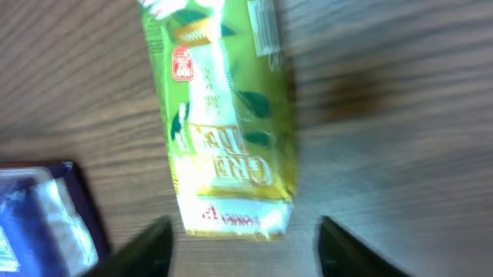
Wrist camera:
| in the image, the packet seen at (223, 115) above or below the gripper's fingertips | Above |
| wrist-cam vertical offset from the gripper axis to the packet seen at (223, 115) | Up by 36mm |
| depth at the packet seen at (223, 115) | 105mm |
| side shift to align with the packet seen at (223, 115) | Left by 9mm |
